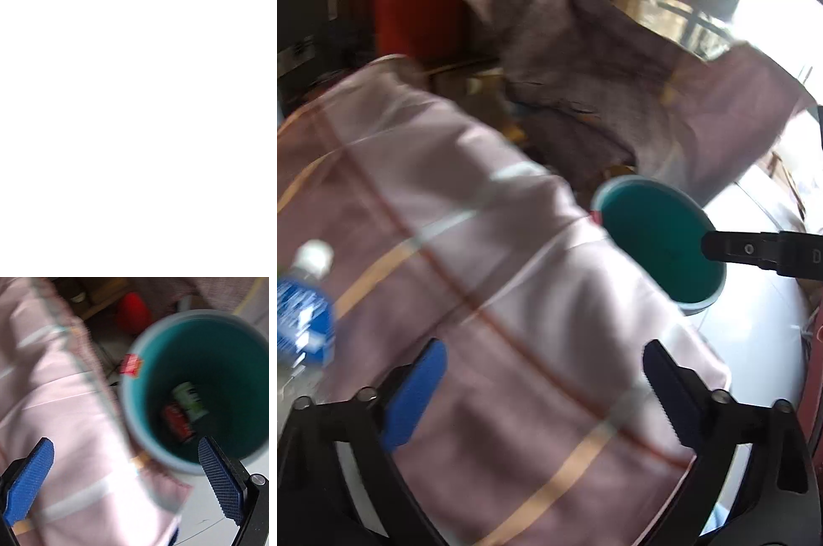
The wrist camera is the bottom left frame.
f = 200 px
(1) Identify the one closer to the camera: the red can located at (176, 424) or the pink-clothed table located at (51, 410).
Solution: The pink-clothed table
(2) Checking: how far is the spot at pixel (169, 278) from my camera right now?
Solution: About 26.9 centimeters
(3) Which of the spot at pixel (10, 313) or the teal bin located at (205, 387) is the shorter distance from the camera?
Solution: The spot at pixel (10, 313)
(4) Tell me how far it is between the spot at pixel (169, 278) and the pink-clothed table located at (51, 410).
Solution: About 26.6 centimeters
